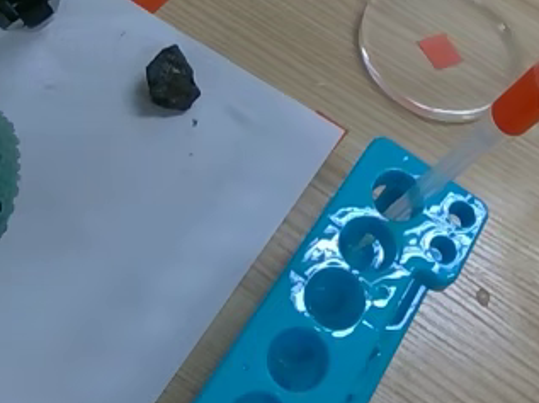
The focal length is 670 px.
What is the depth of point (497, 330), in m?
0.297
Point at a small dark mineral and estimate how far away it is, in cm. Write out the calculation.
Location: (170, 75)
Edge pixels: (160, 51), (180, 111)
Size in pixels = √((180 − 160)² + (111 − 51)²) = 63 px
Real size ≈ 2.9 cm
Depth = focal length × real size ÷ size in pixels = 670 × 2.9 ÷ 63 = 30.8 cm
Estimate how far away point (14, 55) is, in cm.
30.6
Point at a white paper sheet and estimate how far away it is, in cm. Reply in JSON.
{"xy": [16, 390], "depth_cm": 24.0}
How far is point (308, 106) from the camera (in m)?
0.332
